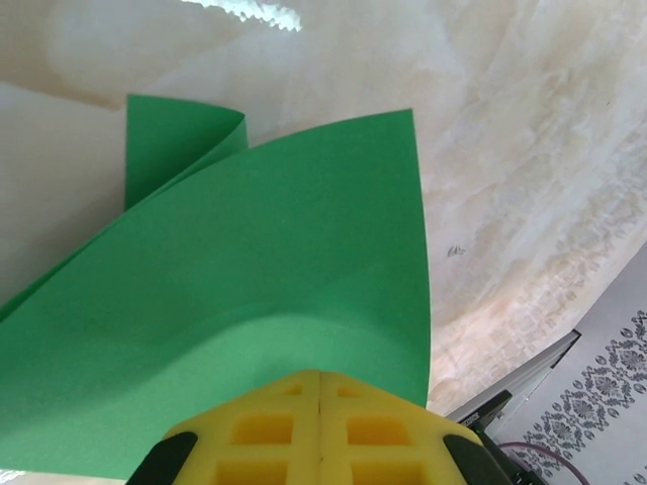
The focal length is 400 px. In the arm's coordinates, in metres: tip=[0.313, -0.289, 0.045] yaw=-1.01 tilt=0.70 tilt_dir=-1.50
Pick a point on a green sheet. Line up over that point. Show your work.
Green sheet: at (257, 265)
Going straight down, the gripper lands at: (270, 326)
Offset right in the image ≈ 0.000 m
Offset up in the image ≈ 0.022 m
Image right, in the arm's axes = (cos(yaw), sin(yaw)) = (cos(-1.01), sin(-1.01)) = (0.532, -0.847)
Image up, in the arm's axes = (-sin(yaw), cos(yaw)) = (0.847, 0.532)
Move = offset right × image right + offset up × image up = 0.000 × (0.532, -0.847) + 0.022 × (0.847, 0.532) = (0.019, 0.012) m
Goal = tip + move = (0.313, -0.289) + (0.019, 0.012) = (0.332, -0.277) m
Length of the move = √(0.019² + 0.012²) = 0.022 m
Lined up already (within 0.02 m)? 0.022 ≥ 0.02, so no
